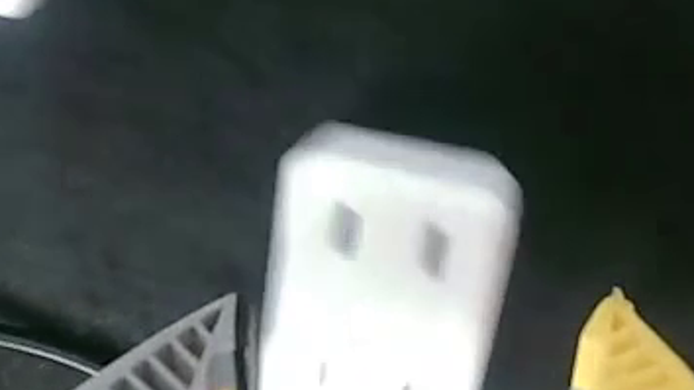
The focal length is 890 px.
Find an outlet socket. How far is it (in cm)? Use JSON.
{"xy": [371, 355], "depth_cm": 12.7}
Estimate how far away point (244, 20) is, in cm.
14.3
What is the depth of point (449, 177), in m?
0.120
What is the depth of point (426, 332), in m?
0.124
